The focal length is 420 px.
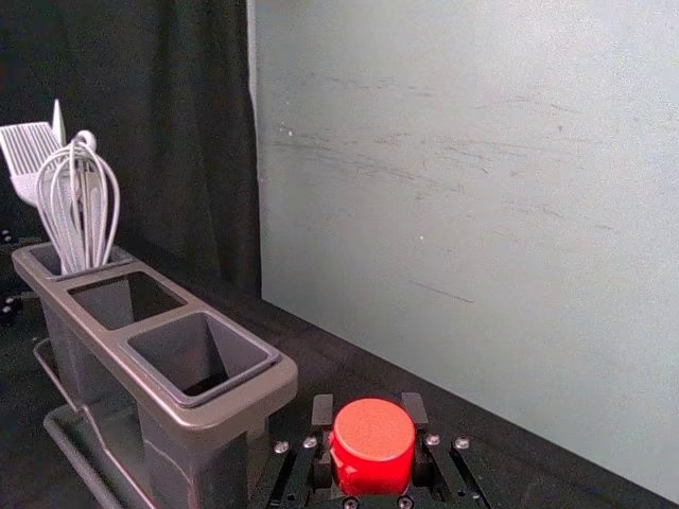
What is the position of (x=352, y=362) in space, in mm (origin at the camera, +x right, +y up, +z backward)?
(16, -121, -475)

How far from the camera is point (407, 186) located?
73.6 centimetres

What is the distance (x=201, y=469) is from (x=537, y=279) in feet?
1.953

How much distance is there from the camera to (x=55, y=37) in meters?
0.678

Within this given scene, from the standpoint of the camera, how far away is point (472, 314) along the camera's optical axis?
73.0cm

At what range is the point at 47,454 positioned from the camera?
32.4cm

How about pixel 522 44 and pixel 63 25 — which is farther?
pixel 63 25

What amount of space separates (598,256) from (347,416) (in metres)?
0.575

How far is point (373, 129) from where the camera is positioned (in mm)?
746

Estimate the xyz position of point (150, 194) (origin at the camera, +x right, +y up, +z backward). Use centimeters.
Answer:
(-39.8, 12.9, -87.8)

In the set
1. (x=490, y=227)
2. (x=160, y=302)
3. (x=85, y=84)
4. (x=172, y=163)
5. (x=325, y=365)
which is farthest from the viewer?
(x=172, y=163)

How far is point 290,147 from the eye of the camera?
2.887 ft

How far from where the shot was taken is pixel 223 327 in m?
0.225

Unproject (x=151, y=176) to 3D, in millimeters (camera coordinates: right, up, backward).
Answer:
(-389, 164, -862)

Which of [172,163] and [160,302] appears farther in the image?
[172,163]

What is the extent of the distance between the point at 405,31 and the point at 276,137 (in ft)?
1.153

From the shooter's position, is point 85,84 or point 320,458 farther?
point 85,84

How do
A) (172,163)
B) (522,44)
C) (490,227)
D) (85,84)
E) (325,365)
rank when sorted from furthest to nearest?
(172,163) > (85,84) > (490,227) > (522,44) > (325,365)

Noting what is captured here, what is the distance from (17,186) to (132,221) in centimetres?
65.6

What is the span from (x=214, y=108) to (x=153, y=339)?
2.455 ft

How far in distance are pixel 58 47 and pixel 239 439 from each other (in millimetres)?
782

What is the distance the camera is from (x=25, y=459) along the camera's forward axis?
12.54 inches

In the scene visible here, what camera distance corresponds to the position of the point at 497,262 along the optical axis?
2.224 ft
